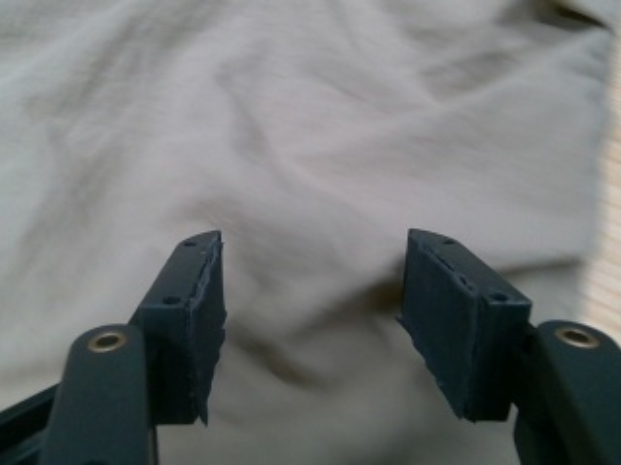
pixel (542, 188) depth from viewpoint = 14.8 cm.
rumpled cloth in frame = Yes.
